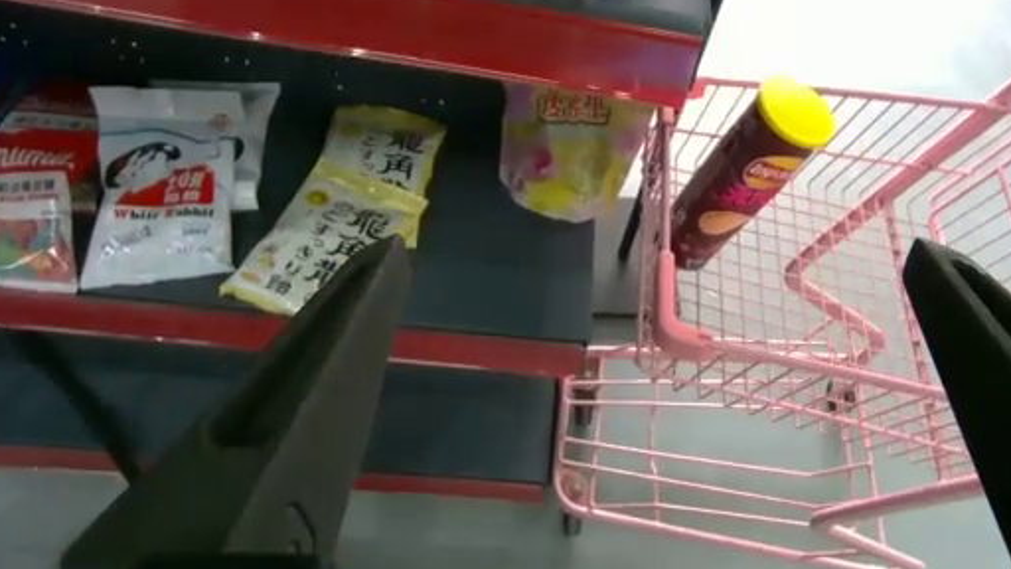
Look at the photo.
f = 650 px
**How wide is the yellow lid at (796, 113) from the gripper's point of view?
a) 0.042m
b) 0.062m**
b

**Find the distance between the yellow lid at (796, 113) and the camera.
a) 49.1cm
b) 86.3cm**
a

